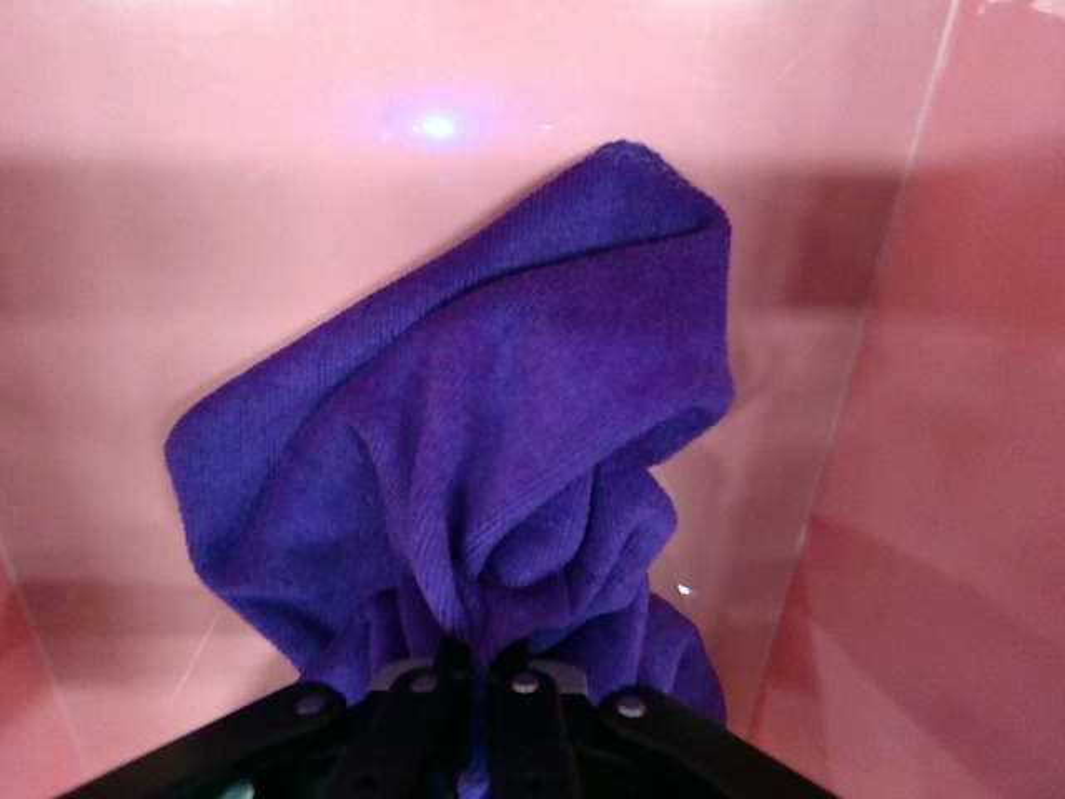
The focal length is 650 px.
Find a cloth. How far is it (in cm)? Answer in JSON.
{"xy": [500, 451], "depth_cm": 13.0}
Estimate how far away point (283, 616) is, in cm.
16.4
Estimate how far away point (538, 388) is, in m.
0.129
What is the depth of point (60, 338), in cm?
14.4
